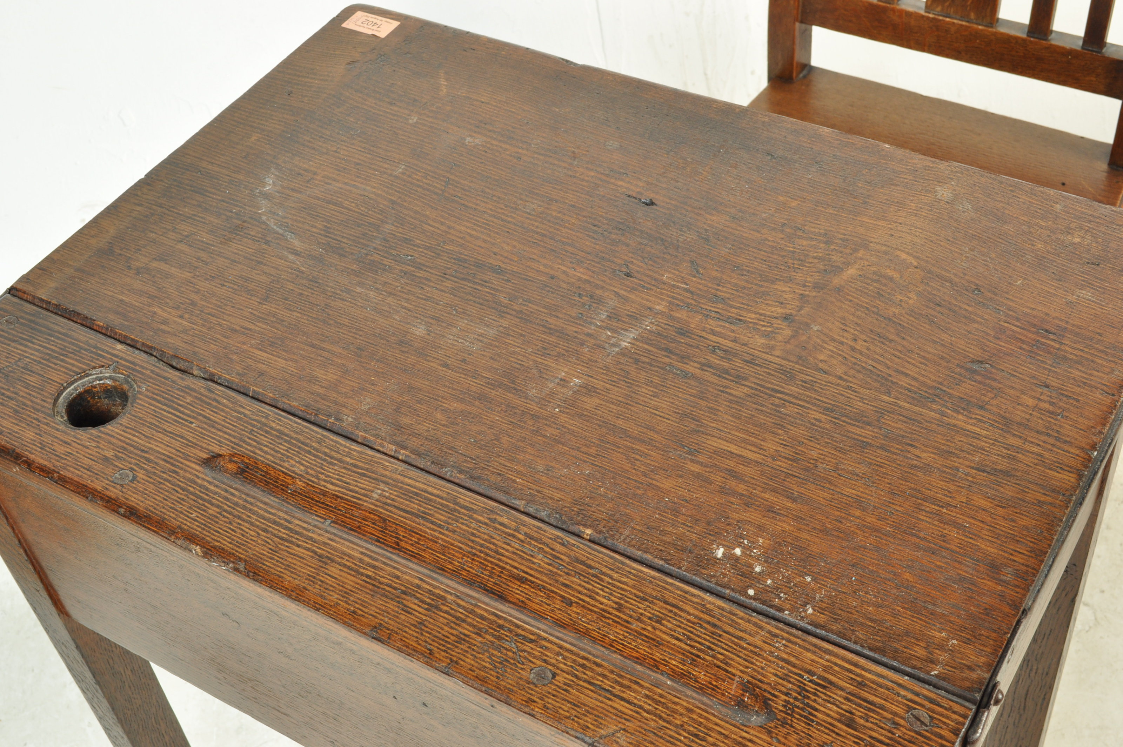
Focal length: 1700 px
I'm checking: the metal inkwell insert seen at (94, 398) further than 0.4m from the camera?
yes
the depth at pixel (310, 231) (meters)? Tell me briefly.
Somewhere near 0.960m.
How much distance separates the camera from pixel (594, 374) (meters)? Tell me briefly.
0.876m.
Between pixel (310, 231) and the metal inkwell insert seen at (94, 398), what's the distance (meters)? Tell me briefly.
approx 0.153m
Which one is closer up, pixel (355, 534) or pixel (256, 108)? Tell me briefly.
Going with pixel (355, 534).
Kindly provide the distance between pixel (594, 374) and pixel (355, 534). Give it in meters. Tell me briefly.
Approximately 0.149m.
